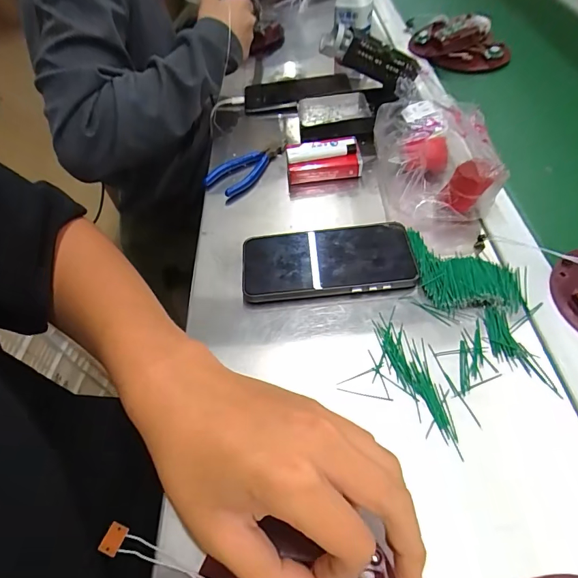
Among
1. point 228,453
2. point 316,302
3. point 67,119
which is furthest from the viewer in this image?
point 67,119

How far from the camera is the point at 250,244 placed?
400 millimetres

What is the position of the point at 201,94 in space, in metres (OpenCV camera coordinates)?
(-0.113, -0.251, 0.512)

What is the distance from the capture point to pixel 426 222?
415mm

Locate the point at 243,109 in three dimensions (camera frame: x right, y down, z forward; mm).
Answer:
(-68, -270, 597)

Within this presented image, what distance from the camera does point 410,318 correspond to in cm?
34.4

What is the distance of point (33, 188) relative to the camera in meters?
0.312

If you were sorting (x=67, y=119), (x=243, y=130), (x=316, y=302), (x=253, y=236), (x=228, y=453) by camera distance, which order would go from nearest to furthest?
(x=228, y=453), (x=316, y=302), (x=253, y=236), (x=67, y=119), (x=243, y=130)

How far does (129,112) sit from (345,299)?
35.5 cm

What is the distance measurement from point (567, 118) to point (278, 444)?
3.548 ft

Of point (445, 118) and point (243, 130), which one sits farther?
point (243, 130)

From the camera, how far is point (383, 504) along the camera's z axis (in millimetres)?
194

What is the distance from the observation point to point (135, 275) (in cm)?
32.7

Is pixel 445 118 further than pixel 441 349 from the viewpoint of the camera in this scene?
Yes

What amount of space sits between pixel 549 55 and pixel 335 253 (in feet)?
2.463

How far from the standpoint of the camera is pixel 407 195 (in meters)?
0.403

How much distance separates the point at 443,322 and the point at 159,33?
62.4 centimetres

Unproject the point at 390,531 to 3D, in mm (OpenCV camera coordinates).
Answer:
(51, 122, 198)

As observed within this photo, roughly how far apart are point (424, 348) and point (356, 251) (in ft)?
0.367

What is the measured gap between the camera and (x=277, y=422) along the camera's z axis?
197 mm

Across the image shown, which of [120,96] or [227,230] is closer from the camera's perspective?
[227,230]

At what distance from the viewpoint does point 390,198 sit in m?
0.414

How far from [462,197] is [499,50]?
357mm
